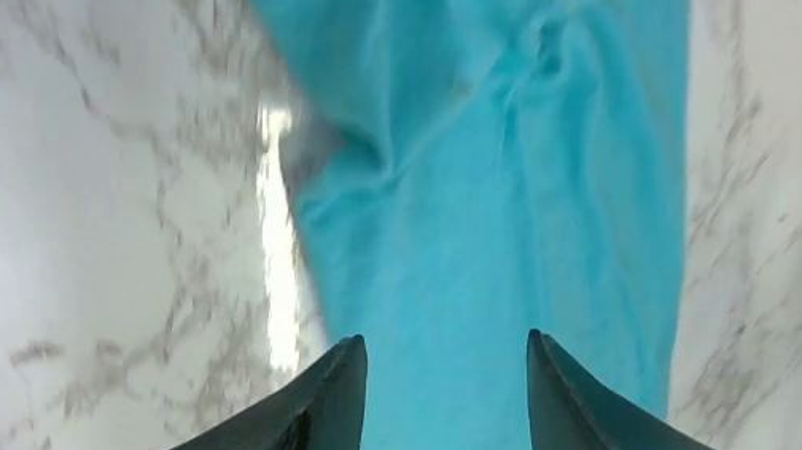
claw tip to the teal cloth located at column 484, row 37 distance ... 13.6 centimetres
